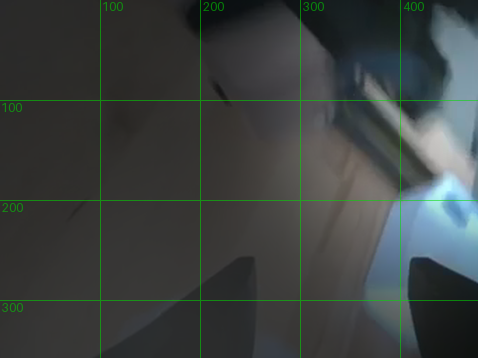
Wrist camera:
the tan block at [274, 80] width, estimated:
0.034 metres
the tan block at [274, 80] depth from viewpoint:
0.138 metres
